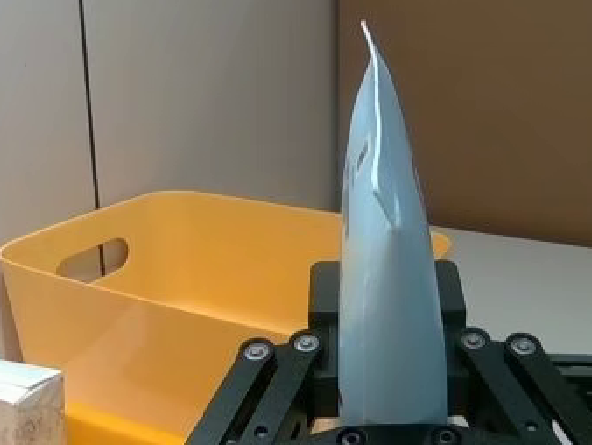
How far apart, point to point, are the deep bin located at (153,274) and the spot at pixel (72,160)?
~143 millimetres
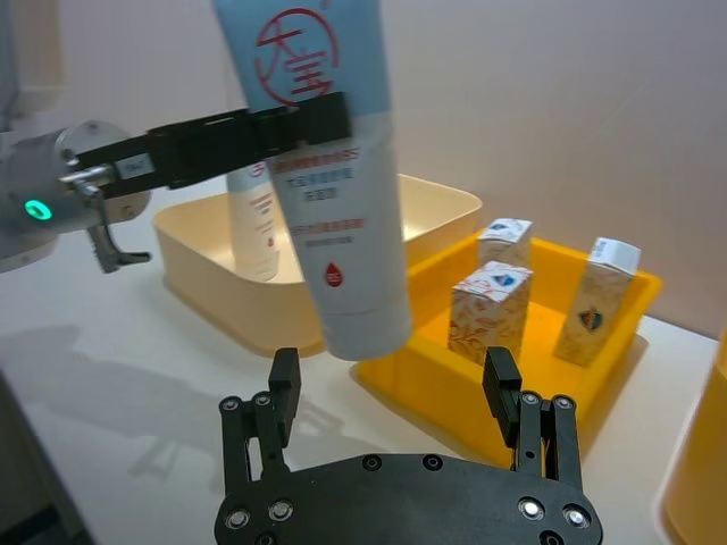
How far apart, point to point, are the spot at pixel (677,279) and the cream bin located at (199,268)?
~479 millimetres
